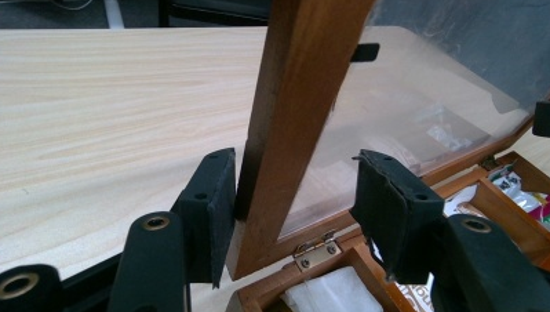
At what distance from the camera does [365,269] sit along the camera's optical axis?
0.469ft

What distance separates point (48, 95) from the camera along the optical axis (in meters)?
0.237

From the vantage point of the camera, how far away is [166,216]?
7.1 cm

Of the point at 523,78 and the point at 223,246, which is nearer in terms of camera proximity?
the point at 223,246

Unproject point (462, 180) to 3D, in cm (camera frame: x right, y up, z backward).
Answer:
(12.9, -1.7, -20.5)

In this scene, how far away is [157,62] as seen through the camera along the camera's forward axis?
303 mm

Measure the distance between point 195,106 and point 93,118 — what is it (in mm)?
81

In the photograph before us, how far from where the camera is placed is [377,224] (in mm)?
87

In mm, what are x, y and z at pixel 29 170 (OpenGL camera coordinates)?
(-157, -9, -189)

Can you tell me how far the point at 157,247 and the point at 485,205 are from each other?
0.745 ft

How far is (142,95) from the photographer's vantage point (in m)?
0.264

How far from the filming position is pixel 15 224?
16.5 cm

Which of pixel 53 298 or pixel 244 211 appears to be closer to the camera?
pixel 53 298

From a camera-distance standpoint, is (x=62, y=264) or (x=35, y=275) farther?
(x=62, y=264)

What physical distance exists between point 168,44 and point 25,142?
0.182 meters

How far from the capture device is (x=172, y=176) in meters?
0.213

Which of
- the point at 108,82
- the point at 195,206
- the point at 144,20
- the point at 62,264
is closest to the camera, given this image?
the point at 195,206

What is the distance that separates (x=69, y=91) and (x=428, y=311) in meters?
0.297

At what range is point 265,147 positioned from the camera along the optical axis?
0.072 meters

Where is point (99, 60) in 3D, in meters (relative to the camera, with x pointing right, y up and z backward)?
(-0.168, 0.092, -0.284)

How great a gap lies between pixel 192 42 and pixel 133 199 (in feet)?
0.735

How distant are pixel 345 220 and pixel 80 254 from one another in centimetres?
14.4

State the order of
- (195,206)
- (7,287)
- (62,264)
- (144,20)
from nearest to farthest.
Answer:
(7,287), (195,206), (62,264), (144,20)
